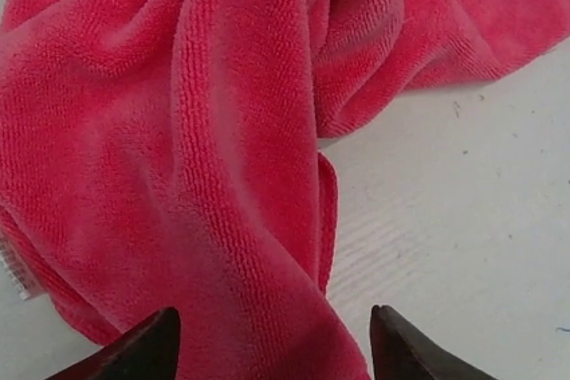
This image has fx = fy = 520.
Prompt: What's the approach-axis offset to the pink towel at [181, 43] from the fingertips? Report lengths in centimeters. Return JSON.
Response: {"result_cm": 5.0}

Prompt: In image terms, is the pink towel left of the end effector? Return JSON.
Response: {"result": true}

Prompt: By how much, and which way, is the small white tag off to the side of the gripper? Report lengths in centimeters. Return JSON. Count right as positive.
Response: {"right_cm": -8.8}

Prompt: How far ahead along the tool axis is the small white tag from the TCP? Report lengths in centimeters. Return JSON.
Response: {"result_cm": 2.5}

